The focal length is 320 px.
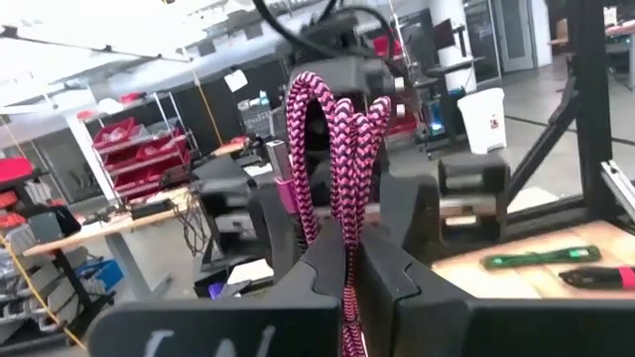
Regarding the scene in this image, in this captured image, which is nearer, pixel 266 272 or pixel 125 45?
pixel 266 272

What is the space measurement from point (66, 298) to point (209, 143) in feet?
9.284

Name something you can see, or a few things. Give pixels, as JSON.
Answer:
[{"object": "silver plug", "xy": [278, 154]}]

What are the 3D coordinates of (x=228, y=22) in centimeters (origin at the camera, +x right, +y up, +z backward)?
(-133.7, 232.8, -466.8)

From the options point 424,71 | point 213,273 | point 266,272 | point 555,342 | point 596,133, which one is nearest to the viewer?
point 555,342

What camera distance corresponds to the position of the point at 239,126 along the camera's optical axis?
15.672 ft

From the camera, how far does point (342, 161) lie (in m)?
0.088

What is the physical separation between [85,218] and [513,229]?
8.771ft

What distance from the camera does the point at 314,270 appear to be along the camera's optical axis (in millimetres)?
70

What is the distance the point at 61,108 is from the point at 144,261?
2846 mm

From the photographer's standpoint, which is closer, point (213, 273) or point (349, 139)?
point (349, 139)

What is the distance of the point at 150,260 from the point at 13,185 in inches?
61.73

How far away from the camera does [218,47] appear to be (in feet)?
15.524

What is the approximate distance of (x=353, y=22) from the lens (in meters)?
0.224

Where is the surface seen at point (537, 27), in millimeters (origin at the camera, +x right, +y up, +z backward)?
(3371, 2394, -4930)

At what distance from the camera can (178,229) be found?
412.8 cm

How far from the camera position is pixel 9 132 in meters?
4.441

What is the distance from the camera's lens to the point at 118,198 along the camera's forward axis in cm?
453.7
